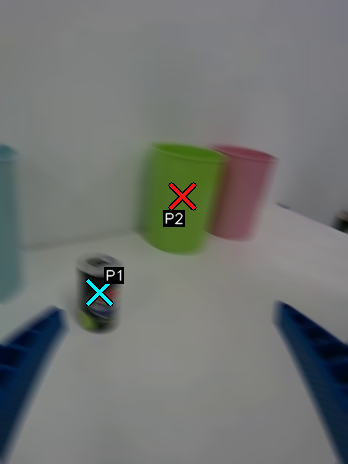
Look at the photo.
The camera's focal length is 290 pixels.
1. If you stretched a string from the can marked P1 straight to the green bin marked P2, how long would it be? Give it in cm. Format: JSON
{"result_cm": 30}
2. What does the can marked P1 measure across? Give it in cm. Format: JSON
{"result_cm": 5}
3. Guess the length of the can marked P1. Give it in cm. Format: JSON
{"result_cm": 11}
